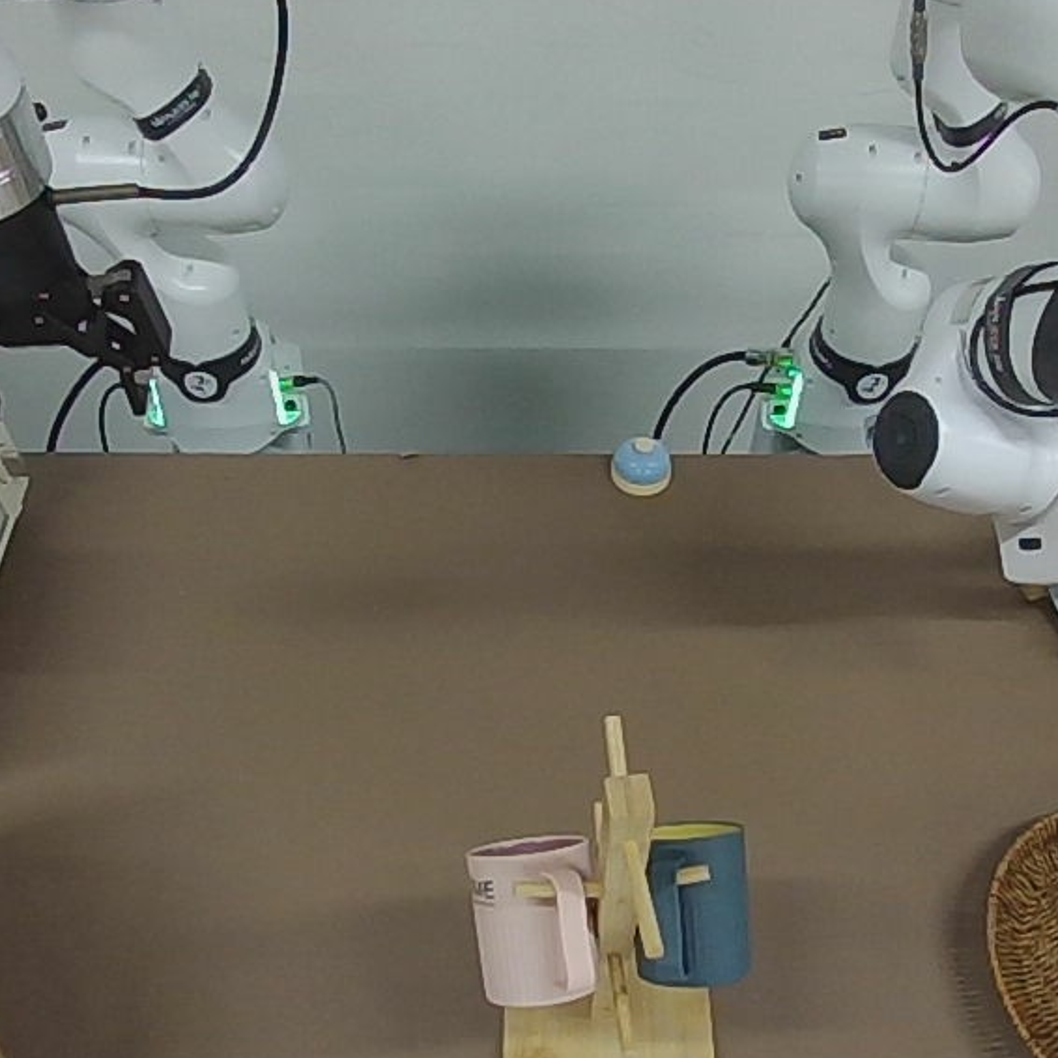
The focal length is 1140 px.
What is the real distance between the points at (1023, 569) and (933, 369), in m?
0.191
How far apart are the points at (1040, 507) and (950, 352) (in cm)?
14.4
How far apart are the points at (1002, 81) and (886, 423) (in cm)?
25.2
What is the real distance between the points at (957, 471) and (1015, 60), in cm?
28.8
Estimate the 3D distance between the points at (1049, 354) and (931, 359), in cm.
8.8
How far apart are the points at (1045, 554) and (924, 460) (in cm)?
15.2
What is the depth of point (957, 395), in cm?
82.8
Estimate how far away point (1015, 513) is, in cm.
89.2
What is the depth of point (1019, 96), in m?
0.821
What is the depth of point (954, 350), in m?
0.841
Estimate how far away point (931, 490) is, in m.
0.851
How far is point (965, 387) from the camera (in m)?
0.838
